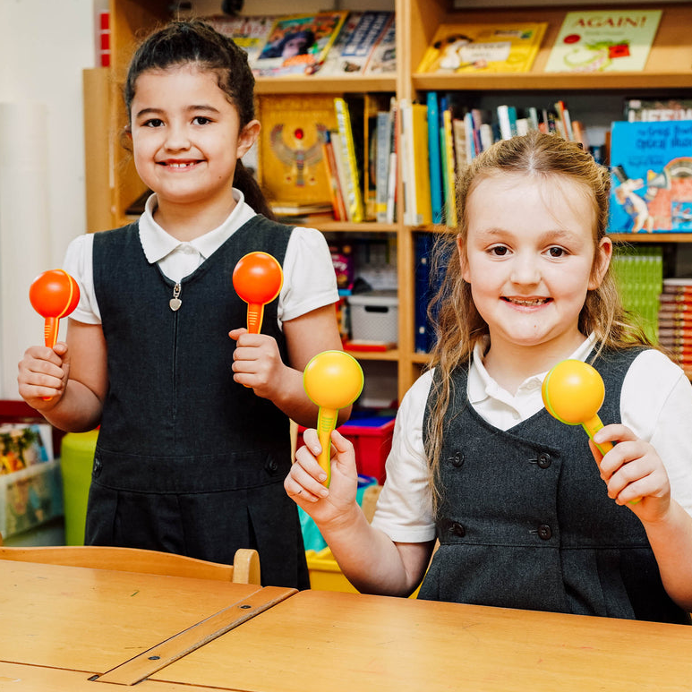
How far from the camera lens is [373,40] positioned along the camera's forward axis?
300 centimetres

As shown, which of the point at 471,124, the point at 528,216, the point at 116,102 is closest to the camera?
the point at 528,216

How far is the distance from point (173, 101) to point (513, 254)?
581mm

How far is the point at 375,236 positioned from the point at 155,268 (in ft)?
5.88

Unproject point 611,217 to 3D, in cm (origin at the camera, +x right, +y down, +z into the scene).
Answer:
(73, -35, 268)

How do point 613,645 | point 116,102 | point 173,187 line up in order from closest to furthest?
point 613,645 < point 173,187 < point 116,102

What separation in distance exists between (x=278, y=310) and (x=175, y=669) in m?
0.71

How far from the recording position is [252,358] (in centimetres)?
128

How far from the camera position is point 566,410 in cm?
92

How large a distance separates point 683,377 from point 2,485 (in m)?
2.08

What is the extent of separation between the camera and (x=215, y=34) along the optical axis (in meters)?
1.54

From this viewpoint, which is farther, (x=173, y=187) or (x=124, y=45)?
(x=124, y=45)

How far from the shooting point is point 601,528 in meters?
1.20

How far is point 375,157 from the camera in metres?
2.96

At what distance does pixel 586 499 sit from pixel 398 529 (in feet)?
0.83

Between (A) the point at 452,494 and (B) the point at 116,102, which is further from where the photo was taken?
(B) the point at 116,102

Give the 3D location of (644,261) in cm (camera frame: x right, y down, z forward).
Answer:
(85, -24, 278)

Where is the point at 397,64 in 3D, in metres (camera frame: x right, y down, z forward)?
(0.15, -0.81, 2.81)

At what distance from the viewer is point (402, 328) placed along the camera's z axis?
2.91 metres

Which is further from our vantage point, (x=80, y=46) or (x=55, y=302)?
(x=80, y=46)

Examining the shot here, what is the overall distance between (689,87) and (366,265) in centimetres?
114

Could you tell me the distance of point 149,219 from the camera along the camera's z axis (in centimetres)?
154

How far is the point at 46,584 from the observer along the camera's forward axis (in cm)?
113
